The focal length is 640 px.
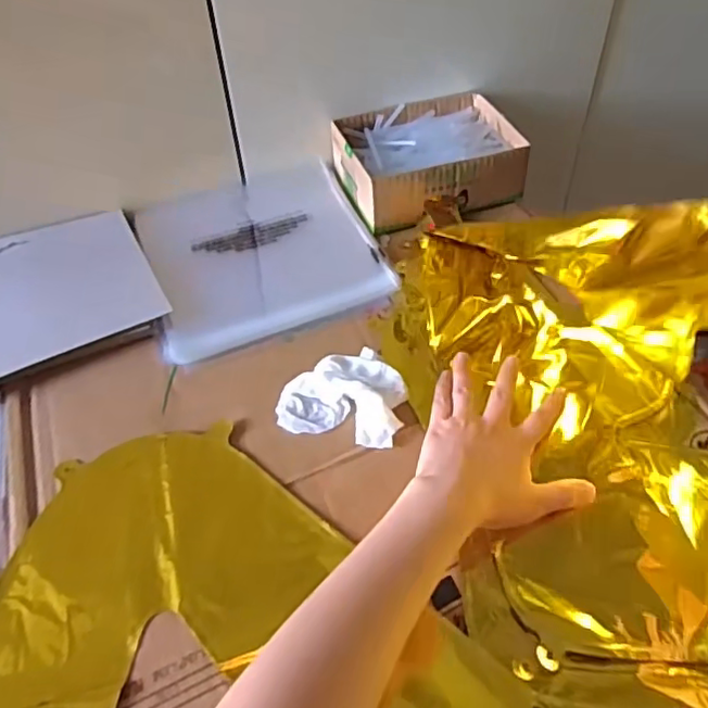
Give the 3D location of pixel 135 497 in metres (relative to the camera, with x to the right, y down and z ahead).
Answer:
(-0.147, 0.093, 0.497)

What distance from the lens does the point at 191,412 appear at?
0.545 meters

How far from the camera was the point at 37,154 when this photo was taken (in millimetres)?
779

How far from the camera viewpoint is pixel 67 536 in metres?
0.485

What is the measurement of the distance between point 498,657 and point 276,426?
0.222 meters

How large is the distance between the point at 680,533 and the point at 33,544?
44.0cm

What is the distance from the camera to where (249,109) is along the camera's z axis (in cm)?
64.8

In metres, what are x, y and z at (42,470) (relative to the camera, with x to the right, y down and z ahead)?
(-0.216, 0.075, 0.516)

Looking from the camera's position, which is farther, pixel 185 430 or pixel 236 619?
pixel 185 430

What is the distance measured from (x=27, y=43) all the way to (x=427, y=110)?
0.444 meters

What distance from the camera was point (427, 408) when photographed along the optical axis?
0.523 metres

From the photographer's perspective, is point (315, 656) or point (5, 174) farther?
point (5, 174)

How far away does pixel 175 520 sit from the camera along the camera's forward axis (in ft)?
1.591

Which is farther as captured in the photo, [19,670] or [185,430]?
[185,430]

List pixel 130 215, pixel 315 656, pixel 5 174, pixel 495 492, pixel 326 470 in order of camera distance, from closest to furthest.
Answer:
1. pixel 315 656
2. pixel 495 492
3. pixel 326 470
4. pixel 130 215
5. pixel 5 174

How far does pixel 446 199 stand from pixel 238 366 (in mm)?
267

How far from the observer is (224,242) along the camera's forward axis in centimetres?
65.7

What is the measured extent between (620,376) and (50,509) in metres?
0.446

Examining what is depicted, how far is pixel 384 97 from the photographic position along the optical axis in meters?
0.680

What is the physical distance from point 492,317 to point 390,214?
0.485 ft

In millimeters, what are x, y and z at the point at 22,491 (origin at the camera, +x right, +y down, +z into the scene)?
(-225, 87, 507)

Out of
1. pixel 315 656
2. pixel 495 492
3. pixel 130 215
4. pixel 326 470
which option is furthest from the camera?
pixel 130 215

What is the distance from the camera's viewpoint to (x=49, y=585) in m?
0.468
